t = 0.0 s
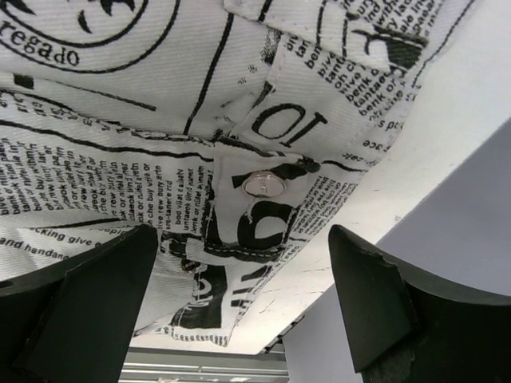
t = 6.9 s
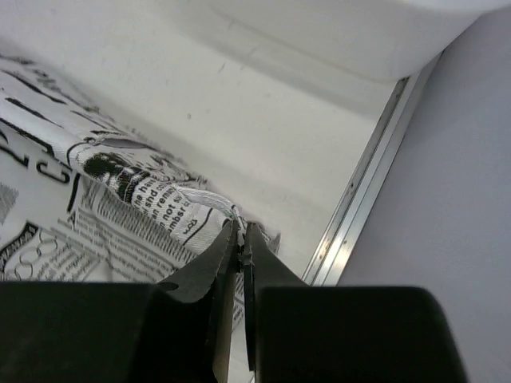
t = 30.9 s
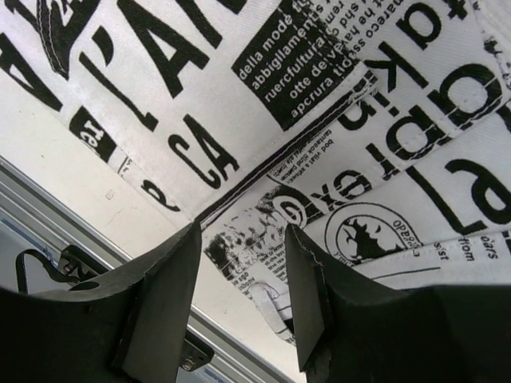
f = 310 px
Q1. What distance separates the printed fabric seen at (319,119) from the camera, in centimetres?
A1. ~15.1 centimetres.

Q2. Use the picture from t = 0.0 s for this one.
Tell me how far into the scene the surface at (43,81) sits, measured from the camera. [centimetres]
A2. ~9.5 centimetres.

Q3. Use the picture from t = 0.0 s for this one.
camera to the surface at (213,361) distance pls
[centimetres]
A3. ~31.3 centimetres.

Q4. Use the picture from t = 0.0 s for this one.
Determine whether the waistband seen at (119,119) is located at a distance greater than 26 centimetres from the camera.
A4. No.

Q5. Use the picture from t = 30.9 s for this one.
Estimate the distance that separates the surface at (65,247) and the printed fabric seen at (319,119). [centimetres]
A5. ~32.0 centimetres.

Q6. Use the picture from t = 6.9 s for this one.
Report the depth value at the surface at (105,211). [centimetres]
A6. ~32.7 centimetres.

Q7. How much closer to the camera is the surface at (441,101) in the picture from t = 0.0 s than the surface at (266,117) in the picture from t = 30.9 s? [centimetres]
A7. 3.2 centimetres.

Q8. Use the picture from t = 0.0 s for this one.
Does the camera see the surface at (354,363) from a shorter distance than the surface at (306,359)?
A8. Yes.

